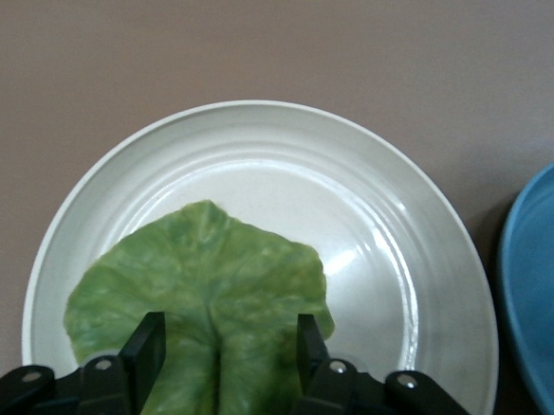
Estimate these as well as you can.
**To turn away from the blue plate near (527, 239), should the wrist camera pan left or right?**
left

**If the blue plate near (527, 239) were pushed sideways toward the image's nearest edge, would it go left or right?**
right

